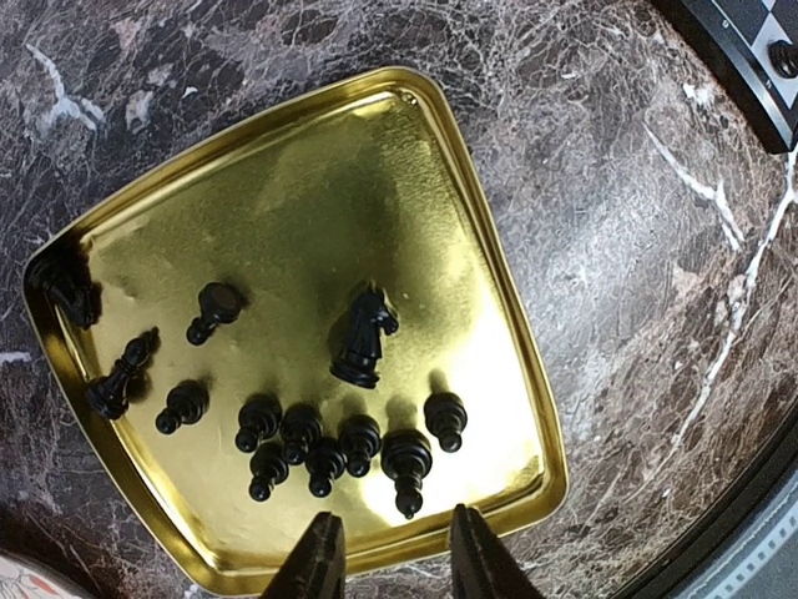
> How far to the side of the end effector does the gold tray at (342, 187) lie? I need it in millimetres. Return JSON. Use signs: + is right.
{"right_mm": -18}
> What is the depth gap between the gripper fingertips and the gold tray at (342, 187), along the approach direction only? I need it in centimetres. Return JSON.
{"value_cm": 7.8}
